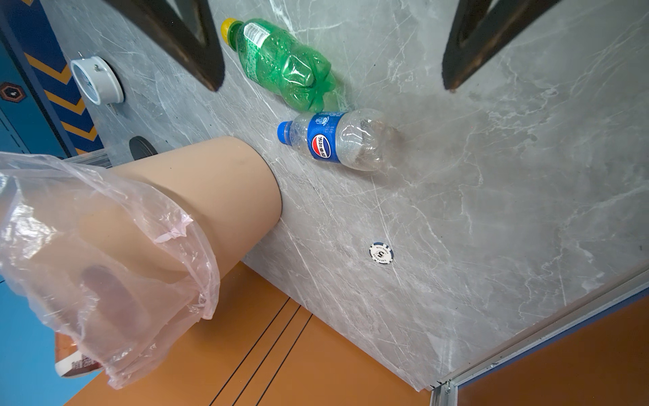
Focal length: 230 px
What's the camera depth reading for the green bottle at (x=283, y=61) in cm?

23.0 cm.

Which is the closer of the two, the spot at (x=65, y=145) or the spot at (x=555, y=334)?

The spot at (x=555, y=334).

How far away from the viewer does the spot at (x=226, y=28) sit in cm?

27.5 cm.

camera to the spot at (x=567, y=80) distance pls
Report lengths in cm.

18.7 cm.

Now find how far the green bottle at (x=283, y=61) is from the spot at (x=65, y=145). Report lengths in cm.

90.7 cm.

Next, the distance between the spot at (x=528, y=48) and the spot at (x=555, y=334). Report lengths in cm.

38.1 cm.

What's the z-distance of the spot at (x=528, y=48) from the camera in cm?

18.9 cm.

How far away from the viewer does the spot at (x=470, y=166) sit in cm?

25.1 cm.

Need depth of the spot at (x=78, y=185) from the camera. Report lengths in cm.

20.4 cm.

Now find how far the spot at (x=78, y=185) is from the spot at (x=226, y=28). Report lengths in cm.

22.0 cm.

